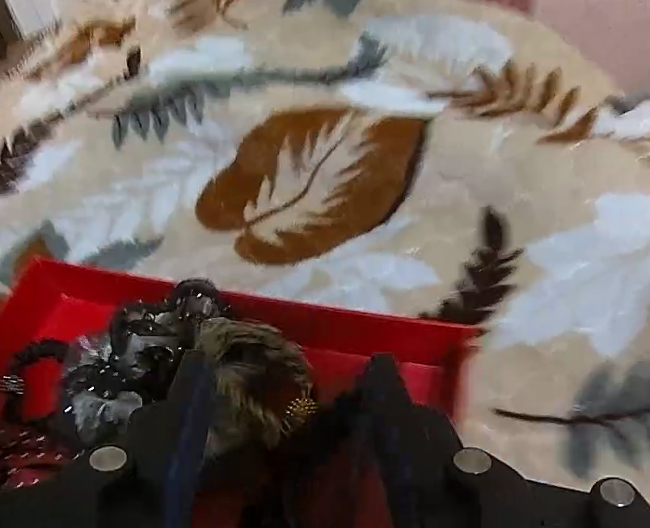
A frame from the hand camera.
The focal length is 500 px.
How far does the camera sit from the spot at pixel (x=394, y=278) in centimeters? 25.9 centimeters
How far does the camera sit from the spot at pixel (x=636, y=282) in centimeters? 22.7 centimeters
How far does the camera sit from the spot at pixel (x=45, y=355) in centimeters? 24.3 centimeters
How far does the camera sit from the spot at pixel (x=611, y=107) in centimeters? 30.1 centimeters
How far does the camera sit from the spot at pixel (x=521, y=236) in centimeters? 26.2 centimeters
How far does the camera sit from the spot at pixel (x=452, y=50) in centimeters? 32.8 centimeters
